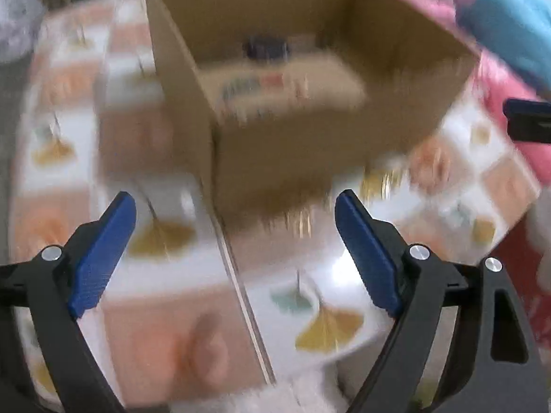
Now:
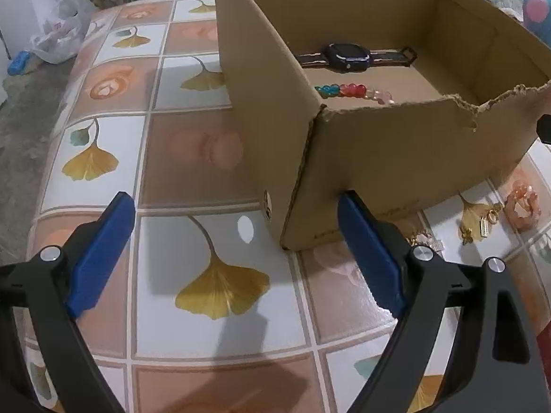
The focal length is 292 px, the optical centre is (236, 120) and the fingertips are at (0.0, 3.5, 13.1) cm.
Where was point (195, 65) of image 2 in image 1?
[135, 63]
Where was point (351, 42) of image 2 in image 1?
[271, 37]
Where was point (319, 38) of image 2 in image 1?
[241, 36]
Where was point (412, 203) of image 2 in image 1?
[320, 172]
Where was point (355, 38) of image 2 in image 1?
[276, 32]
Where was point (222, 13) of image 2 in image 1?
[151, 25]
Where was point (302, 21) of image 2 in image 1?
[224, 24]
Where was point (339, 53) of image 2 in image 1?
[259, 48]
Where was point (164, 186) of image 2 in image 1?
[114, 170]
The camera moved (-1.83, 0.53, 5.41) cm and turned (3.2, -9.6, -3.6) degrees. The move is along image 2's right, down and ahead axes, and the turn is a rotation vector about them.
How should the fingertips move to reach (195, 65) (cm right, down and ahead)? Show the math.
Match in image 1: (135, 63)
Lens distortion: too large to triangulate
Estimated depth: about 29.9 cm
Right of the camera = (x - centre x) * depth / focal length = (195 - 236) * 29.9 / 292 = -4.2 cm
Down from the camera = (y - centre y) * depth / focal length = (65 - 120) * 29.9 / 292 = -5.6 cm
From the fingertips = (right, down, depth) - fingertips = (-4.2, -5.6, 29.9) - (0.0, 3.5, 13.1) = (-4.2, -9.1, 16.8) cm
Is that point where the fingertips would close? no
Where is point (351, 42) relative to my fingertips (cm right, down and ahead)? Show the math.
Match in image 1: (271, 37)
Lens distortion: too large to triangulate
Estimated depth: about 31.4 cm
Right of the camera: about 13.5 cm
Down from the camera: about -9.2 cm
From the fingertips = (right, down, depth) - fingertips = (13.5, -9.2, 31.4) - (0.0, 3.5, 13.1) = (13.5, -12.7, 18.3) cm
Is that point where the fingertips would close? no
